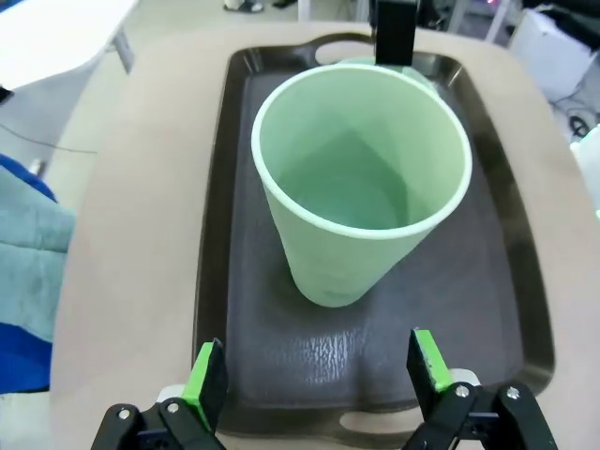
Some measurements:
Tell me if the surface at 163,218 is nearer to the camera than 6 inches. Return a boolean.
False
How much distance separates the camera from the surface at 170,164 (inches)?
12.7 inches
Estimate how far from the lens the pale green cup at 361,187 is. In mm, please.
218 millimeters
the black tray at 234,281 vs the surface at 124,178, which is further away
The surface at 124,178
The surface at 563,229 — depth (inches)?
11.6 inches
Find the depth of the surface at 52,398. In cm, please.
21.7 centimeters
